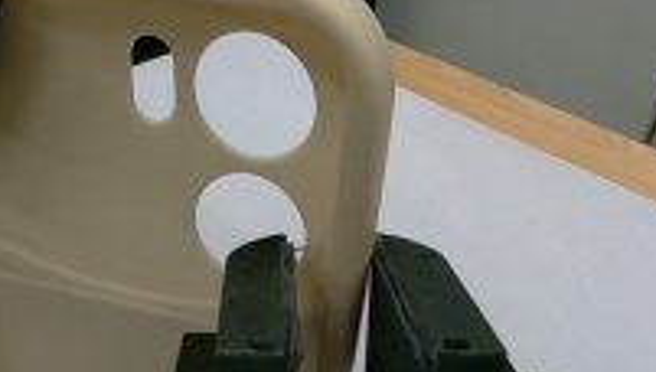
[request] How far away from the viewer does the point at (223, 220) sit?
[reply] about 0.392 m
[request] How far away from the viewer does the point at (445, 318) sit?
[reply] about 0.080 m
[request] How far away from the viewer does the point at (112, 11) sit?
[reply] about 0.104 m
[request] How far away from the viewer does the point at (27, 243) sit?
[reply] about 0.112 m
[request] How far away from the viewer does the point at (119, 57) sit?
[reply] about 0.108 m
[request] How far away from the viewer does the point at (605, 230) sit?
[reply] about 0.404 m
